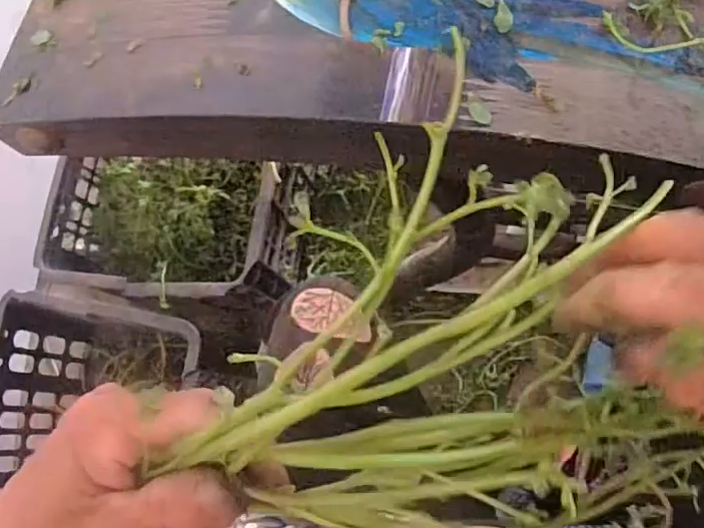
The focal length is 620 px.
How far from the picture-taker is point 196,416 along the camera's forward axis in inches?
7.00

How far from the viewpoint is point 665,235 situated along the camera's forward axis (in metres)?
0.172

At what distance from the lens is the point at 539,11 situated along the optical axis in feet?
0.789

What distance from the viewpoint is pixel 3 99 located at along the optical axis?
29.4 centimetres

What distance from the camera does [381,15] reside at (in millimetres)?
256

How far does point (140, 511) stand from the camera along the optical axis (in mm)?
179

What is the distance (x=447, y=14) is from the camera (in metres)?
0.248

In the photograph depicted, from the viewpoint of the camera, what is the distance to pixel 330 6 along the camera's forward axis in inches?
10.24
